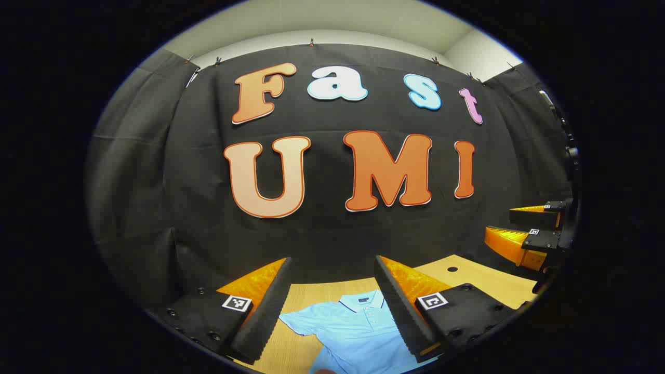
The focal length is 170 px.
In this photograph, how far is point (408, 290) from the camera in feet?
0.263

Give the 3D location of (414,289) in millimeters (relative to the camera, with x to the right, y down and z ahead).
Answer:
(53, 71, 80)

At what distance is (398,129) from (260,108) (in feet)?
1.776

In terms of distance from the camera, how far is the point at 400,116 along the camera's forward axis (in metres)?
0.558

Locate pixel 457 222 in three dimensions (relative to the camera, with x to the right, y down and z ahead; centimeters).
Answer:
(59.7, 16.6, 61.6)

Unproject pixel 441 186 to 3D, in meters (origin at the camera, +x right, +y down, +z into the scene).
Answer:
(0.465, -0.025, 0.595)

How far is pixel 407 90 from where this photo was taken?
548 millimetres

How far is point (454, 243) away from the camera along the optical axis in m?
0.627

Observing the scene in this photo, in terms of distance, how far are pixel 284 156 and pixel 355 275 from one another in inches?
24.24

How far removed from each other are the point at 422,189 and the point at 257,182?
2.035ft

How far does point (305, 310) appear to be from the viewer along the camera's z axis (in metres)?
0.429

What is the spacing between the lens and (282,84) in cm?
52.0

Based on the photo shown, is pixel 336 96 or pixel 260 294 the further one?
pixel 336 96

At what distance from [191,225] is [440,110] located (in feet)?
4.095

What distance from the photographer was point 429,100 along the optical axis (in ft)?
1.814

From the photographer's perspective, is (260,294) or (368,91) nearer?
(260,294)

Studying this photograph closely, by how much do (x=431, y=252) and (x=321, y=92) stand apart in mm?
898

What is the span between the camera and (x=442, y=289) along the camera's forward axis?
6.9 cm

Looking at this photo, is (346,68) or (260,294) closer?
(260,294)

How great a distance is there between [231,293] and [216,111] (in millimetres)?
796

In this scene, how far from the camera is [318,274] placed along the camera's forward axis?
62.0 centimetres
